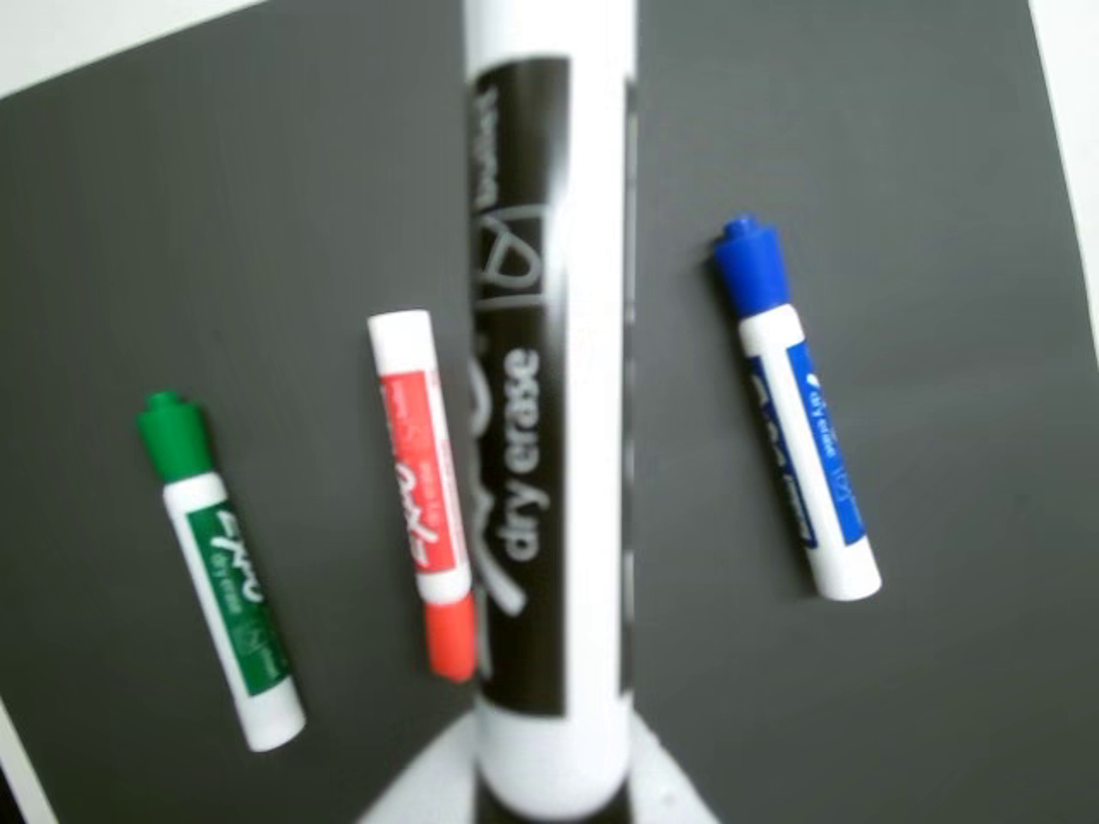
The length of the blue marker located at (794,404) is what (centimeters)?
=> Somewhere around 12.1 cm.
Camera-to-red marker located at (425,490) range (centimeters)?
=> 18.5 cm, roughly.
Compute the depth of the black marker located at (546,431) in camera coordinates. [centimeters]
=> 6.1 cm from the camera.
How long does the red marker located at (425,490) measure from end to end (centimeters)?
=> Somewhere around 12.1 cm.
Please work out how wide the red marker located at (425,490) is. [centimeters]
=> Looks like 1.7 cm.
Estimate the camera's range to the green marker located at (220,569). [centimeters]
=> Somewhere near 19.5 cm.
